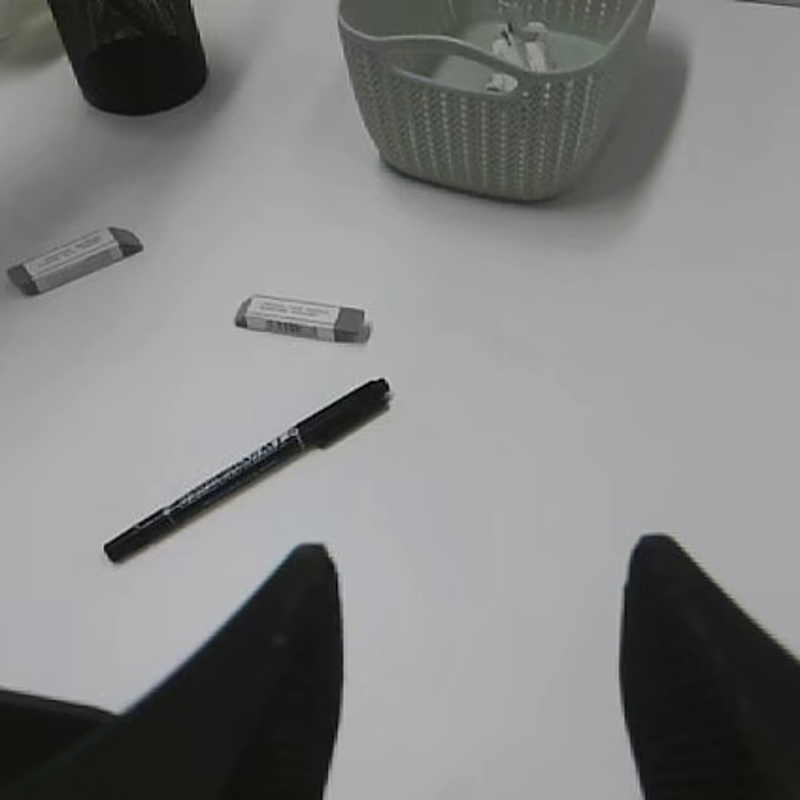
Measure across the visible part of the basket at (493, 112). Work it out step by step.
True size ~ 14.0 cm
Edges: (355, 100), (621, 100)
Apparent size = 621 - 355 = 266 px
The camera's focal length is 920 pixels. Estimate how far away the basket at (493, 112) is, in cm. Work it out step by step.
Distance = focal length * true size / apparent size = 920 * 14.0 / 266 = 48.4 cm
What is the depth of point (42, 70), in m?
0.58
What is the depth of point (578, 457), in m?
0.41
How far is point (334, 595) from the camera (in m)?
0.11
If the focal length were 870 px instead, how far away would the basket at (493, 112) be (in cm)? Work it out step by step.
Distance = focal length * true size / apparent size = 870 * 14.0 / 266 = 45.8 cm
